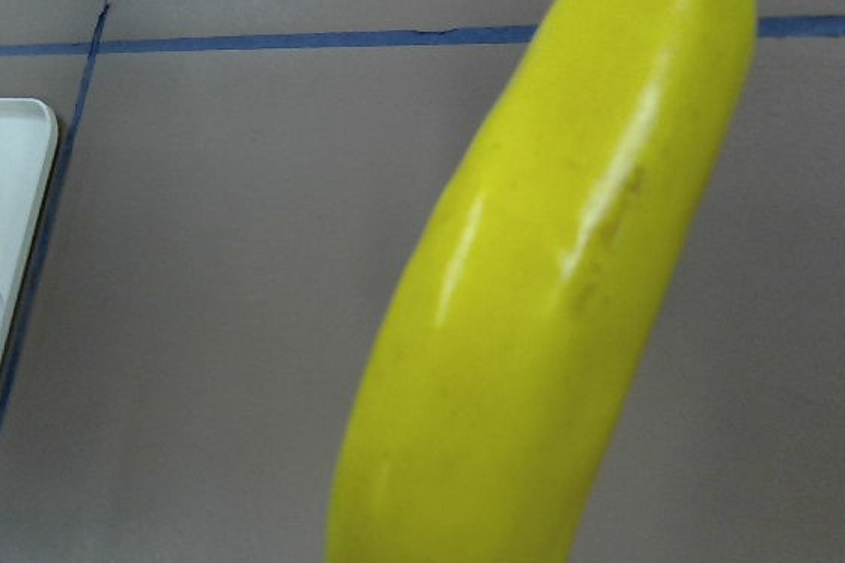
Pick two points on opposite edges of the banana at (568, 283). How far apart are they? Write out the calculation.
Actual size ≈ 4.0 cm
Opposite edges: (425, 231), (656, 315)
Size in pixels = sqrt((656 - 425)^2 + (315 - 231)^2) = 246 px
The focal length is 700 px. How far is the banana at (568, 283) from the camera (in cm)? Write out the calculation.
Depth = focal length * actual size / size in pixels = 700 * 4.0 / 246 = 11.4 cm
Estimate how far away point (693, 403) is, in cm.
30.9
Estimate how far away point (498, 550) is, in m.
0.107
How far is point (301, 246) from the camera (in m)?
0.426
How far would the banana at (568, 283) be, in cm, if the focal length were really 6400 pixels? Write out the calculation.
Depth = focal length * actual size / size in pixels = 6400 * 4.0 / 246 = 104.1 cm
